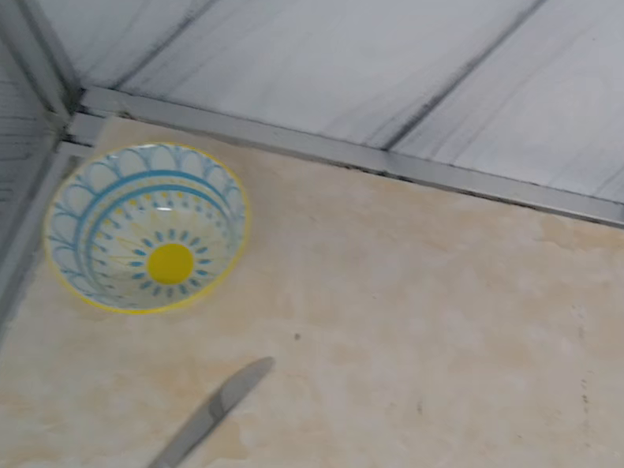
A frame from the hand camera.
how far is the surface at (509, 208) from the surface at (483, 332) in real life
Tell me briefly.
roughly 11.3 cm
Depth reading at the surface at (162, 60)? Tell me briefly.
Roughly 43.0 cm.
What's the distance from my viewpoint to the surface at (483, 332)? Answer in a sentence.
I'd say 37.2 cm.
Camera-to-surface at (404, 413) range? Tell me briefly.
Somewhere near 34.2 cm.
Please estimate how far the surface at (94, 391) lies from the surface at (24, 301). Answer in a sentence.
It comes to 8.2 cm.
What's the range from the camera to the surface at (509, 208)? Answer in a sentence.
I'd estimate 43.3 cm.
